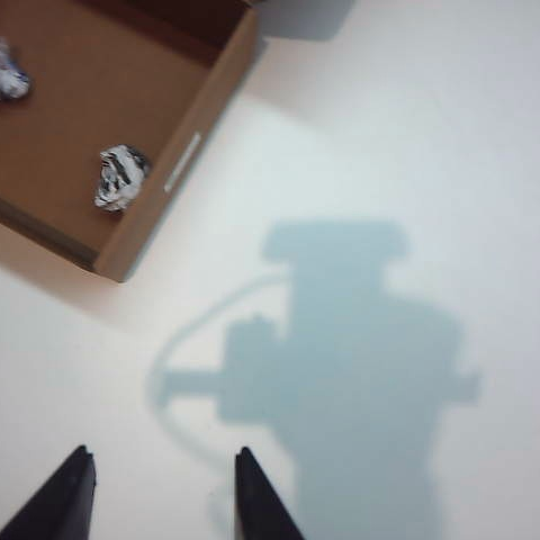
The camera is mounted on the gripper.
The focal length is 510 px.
Q1. The box at pixel <142, 73>: how far above or below the gripper axis, as the wrist camera sees it in cm?
A1. up 0.8

Q2. With respect to the gripper, is the box at pixel <142, 73> located on the left or on the right?
A2. left

Q3. I'd like the distance from the camera to the box at pixel <142, 73>. Report lengths in cm. Just the number.
A3. 36.9

